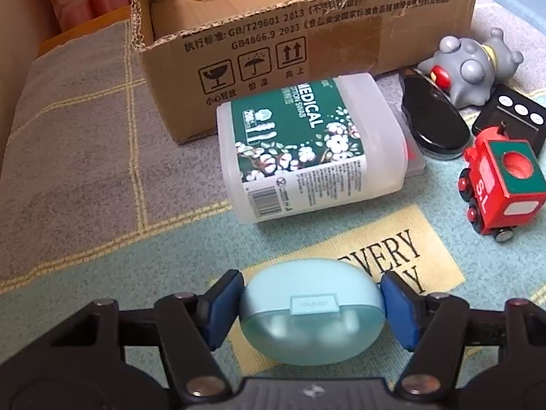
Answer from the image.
(1) Would nudging the camera leftward bring the red toy train closer to the middle of the view?
Solution: no
(2) Does the right side of the frame lie nearer to the red toy train than the left side does?
Solution: yes
